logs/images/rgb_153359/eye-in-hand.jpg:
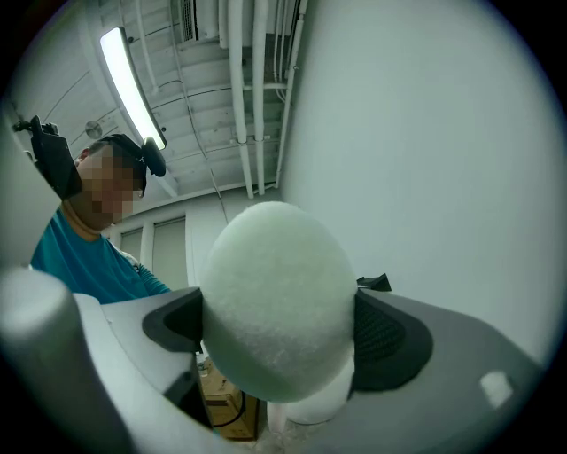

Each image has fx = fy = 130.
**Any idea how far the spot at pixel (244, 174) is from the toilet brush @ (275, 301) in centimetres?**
167.4

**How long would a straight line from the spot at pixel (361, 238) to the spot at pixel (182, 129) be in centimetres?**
191.9

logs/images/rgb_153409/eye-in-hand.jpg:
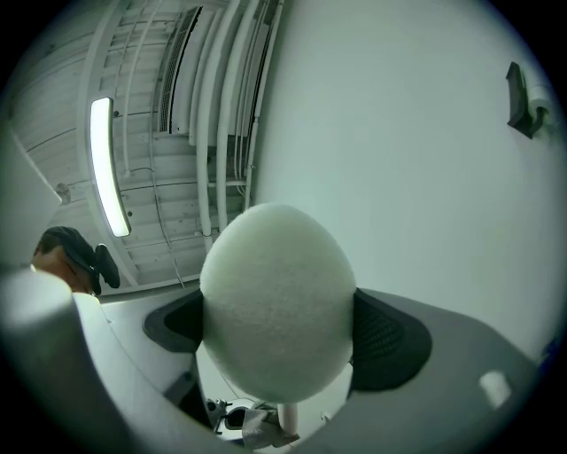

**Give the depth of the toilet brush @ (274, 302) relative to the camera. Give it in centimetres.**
7.5

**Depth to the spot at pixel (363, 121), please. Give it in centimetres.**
39.4

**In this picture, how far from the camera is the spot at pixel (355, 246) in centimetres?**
51.7

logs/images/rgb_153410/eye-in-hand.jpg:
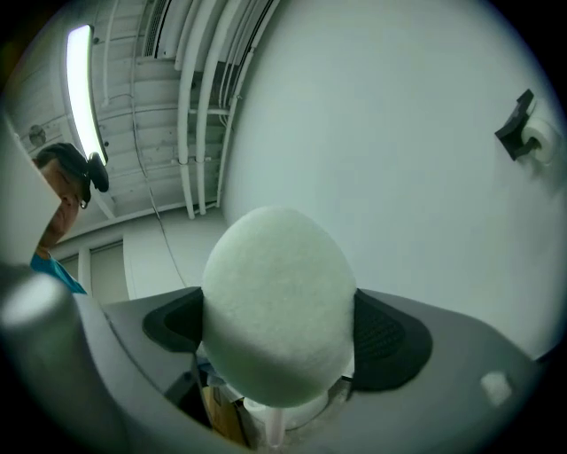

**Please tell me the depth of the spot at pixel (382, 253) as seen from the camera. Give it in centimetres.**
43.3

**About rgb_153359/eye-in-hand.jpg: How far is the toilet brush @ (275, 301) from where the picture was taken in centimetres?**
6.0

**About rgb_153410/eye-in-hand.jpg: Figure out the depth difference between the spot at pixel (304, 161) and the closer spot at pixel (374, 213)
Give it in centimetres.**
18.6

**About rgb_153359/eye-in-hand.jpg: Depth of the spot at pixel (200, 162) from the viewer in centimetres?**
155.7

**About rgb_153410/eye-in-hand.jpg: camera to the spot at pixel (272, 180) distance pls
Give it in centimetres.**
84.4

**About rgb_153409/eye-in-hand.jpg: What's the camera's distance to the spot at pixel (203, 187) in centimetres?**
100.6

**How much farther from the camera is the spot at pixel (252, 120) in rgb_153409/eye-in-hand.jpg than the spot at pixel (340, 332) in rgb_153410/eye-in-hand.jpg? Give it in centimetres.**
88.6

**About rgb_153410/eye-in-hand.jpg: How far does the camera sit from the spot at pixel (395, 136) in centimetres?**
30.5

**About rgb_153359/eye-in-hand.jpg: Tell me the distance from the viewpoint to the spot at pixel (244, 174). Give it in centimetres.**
153.9

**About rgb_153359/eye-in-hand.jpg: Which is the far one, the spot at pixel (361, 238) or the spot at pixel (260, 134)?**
spot at pixel (260, 134)

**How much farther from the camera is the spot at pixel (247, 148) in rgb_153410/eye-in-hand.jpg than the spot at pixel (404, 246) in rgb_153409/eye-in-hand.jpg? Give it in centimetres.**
63.5

